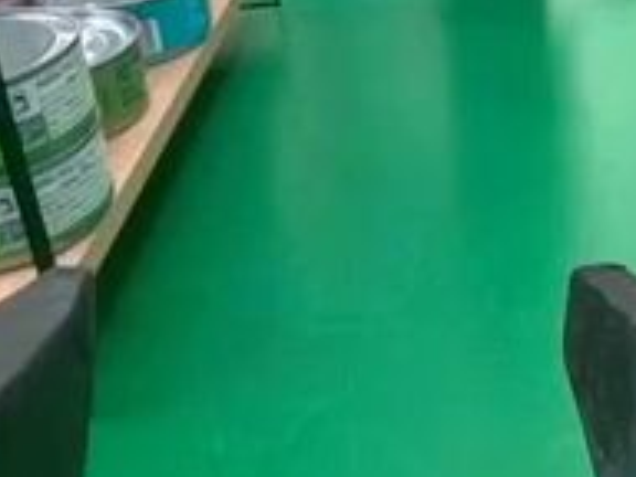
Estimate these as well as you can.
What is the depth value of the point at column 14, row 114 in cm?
About 32.8 cm
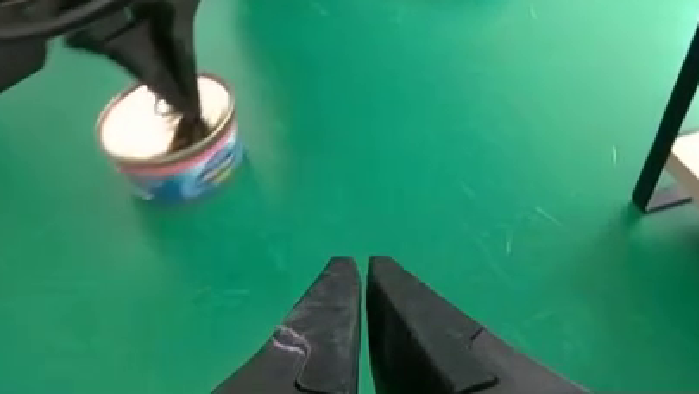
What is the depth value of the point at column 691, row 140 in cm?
About 27.2 cm
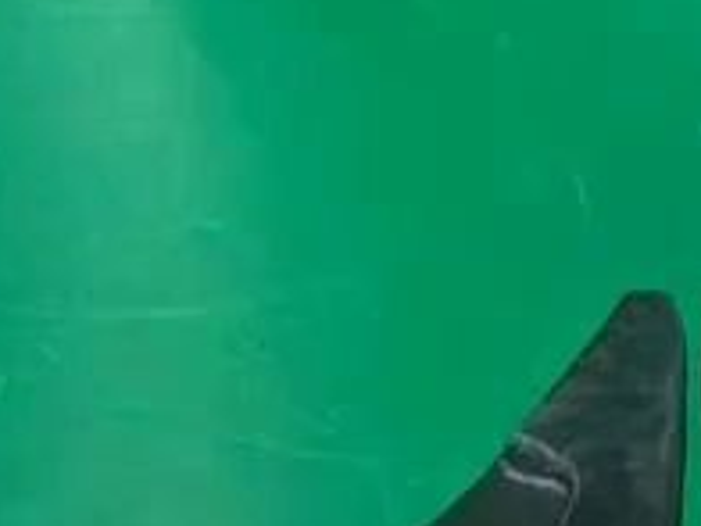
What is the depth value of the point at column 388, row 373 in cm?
About 24.9 cm
